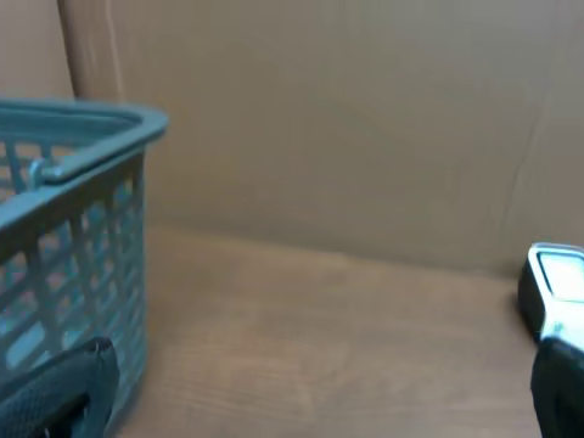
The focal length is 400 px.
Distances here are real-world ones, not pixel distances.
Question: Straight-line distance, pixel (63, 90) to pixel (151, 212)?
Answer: 0.250 m

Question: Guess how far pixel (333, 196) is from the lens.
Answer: 0.658 m

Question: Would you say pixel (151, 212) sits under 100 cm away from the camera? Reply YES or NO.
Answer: YES

